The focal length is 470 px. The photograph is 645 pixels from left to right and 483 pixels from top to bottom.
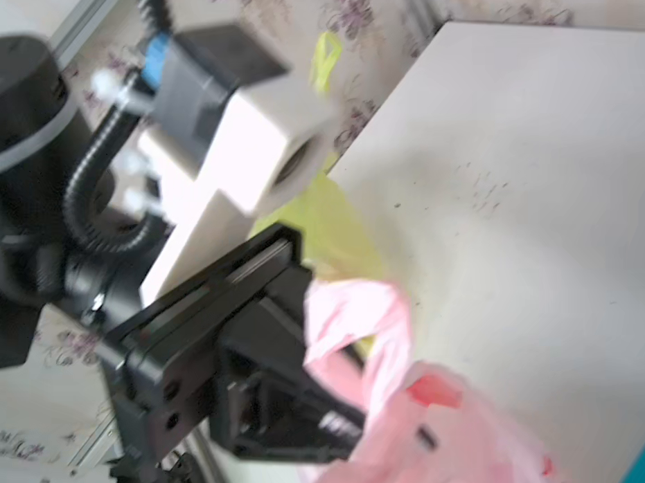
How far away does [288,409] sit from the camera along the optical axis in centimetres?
17.9

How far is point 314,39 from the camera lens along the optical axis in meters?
0.76

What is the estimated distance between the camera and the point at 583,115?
1.823 ft

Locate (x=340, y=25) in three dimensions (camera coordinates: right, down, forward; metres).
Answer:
(0.027, -0.326, 0.773)

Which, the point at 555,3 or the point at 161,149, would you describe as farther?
the point at 555,3

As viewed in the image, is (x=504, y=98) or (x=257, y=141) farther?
(x=504, y=98)

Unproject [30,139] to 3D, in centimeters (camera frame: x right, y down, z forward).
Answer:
(-10.5, -3.4, 16.4)

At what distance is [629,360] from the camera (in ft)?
1.32

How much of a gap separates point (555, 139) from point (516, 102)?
0.09 meters

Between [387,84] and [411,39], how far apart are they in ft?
0.27

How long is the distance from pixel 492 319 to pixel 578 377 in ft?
0.30

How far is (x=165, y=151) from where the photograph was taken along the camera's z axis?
0.454 ft

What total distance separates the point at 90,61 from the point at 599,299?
63.3 centimetres

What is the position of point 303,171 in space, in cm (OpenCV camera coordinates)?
(-0.6, -1.9, 13.9)

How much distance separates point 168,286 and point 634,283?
1.406 feet

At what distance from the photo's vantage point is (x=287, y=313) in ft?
0.55

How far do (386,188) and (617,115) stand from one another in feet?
0.91

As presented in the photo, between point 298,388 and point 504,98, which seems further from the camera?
point 504,98

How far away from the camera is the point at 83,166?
0.16 meters

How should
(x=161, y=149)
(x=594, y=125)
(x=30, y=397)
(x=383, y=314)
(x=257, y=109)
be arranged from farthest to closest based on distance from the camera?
(x=30, y=397) → (x=594, y=125) → (x=383, y=314) → (x=161, y=149) → (x=257, y=109)

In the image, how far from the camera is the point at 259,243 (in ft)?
0.63

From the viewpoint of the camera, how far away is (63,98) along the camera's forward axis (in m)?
0.17

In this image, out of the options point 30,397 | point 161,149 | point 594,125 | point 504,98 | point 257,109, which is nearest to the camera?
point 257,109
